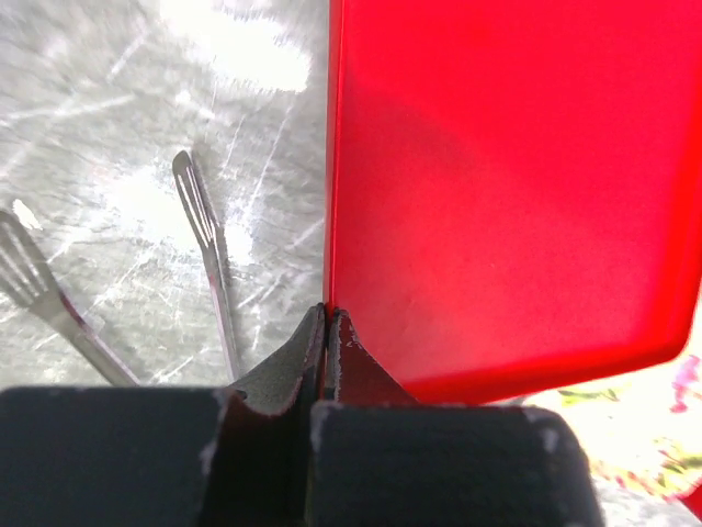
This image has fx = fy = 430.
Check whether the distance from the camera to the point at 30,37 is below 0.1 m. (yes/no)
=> No.
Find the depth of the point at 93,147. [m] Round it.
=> 0.24
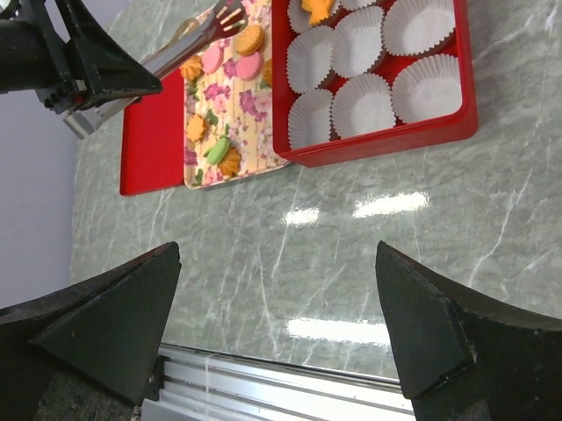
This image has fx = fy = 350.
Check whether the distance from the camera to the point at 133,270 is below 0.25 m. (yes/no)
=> Yes.
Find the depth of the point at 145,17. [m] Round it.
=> 0.71
